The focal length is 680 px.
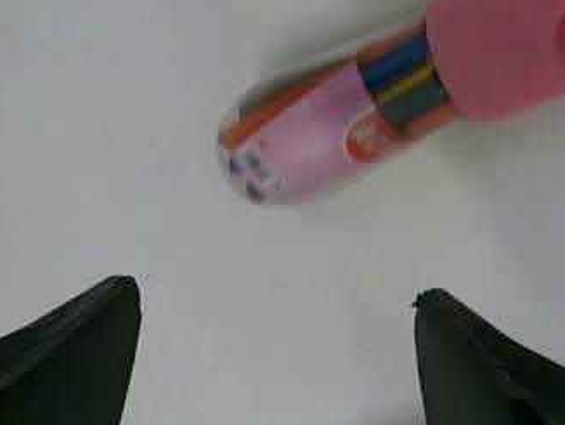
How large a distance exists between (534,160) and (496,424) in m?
0.158

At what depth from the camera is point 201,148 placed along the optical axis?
31.5 centimetres

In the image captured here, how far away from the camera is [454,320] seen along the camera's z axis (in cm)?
11.9

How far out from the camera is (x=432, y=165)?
0.251m

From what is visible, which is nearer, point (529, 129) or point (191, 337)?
point (529, 129)

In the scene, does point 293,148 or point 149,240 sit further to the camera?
point 149,240

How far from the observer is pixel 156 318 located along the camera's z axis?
39.4 centimetres

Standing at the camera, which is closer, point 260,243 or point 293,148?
point 293,148

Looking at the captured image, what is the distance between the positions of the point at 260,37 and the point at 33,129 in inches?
6.89

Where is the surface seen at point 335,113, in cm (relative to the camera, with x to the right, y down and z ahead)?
(1.7, -3.1, 21.6)

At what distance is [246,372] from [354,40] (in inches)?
7.71

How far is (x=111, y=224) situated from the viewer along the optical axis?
0.380m

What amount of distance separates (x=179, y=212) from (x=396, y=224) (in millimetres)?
121

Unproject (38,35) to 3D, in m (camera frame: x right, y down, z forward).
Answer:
(-0.123, -0.089, 0.347)

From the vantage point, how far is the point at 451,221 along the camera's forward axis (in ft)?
0.843

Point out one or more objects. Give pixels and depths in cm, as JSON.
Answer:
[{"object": "pink stubby cylinder", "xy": [415, 89], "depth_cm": 20.0}]

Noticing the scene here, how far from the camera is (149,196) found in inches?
13.80

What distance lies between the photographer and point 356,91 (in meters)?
0.210
